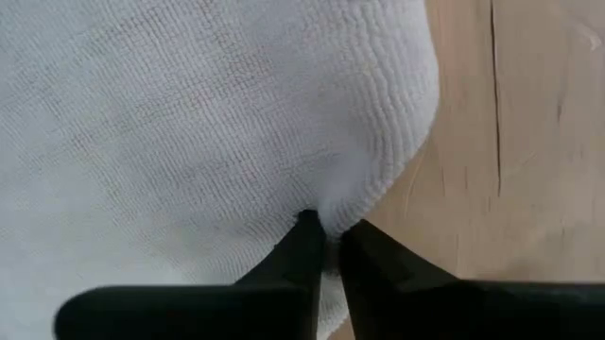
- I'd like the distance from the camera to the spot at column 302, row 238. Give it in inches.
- I'd say 3.1 in.
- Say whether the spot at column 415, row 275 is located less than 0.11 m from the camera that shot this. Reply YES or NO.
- YES.
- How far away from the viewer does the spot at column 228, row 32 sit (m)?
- Approximately 0.087 m.
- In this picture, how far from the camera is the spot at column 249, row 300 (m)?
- Close to 0.033 m.
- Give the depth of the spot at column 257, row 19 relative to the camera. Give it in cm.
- Its depth is about 8.5 cm.
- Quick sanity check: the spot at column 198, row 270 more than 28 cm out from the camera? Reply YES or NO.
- NO.
